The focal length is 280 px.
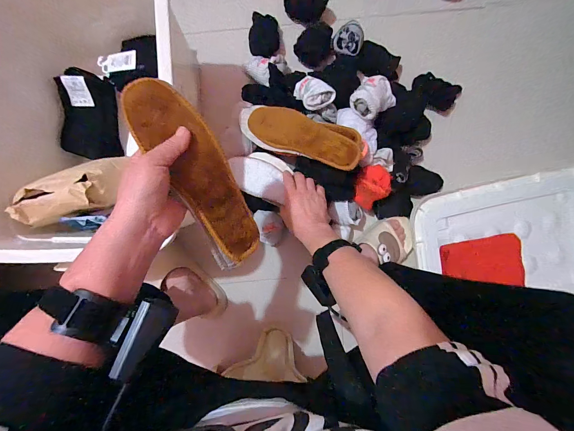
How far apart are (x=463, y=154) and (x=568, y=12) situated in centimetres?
44.0

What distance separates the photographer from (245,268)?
0.67 metres

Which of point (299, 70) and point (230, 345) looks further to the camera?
point (230, 345)

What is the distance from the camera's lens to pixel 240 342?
72.5 centimetres

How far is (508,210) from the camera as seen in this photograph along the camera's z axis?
2.125 feet

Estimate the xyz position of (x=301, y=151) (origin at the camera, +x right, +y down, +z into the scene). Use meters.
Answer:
(0.027, -0.121, 0.530)

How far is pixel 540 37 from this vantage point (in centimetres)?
76.7

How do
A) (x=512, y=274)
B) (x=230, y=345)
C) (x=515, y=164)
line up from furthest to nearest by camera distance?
(x=515, y=164)
(x=230, y=345)
(x=512, y=274)

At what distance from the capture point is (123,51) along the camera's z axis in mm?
584

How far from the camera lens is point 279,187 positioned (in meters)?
0.58

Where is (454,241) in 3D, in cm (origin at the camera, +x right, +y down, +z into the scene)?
(38.3, 6.0, 63.6)

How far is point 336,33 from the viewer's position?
616mm

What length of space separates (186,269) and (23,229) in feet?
0.94

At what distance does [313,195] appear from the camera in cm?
52.6

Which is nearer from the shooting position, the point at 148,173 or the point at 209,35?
the point at 148,173

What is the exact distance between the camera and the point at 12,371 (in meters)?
0.28

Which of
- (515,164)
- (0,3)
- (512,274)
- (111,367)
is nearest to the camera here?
(111,367)

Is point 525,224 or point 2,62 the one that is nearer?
point 2,62

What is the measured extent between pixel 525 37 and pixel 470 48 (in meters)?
0.16

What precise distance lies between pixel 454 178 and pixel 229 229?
3.323 feet

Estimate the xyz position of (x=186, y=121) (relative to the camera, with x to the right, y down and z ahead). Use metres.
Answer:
(-0.111, -0.104, 0.306)

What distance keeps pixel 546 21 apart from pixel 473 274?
72.1 centimetres

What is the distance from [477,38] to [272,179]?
891mm
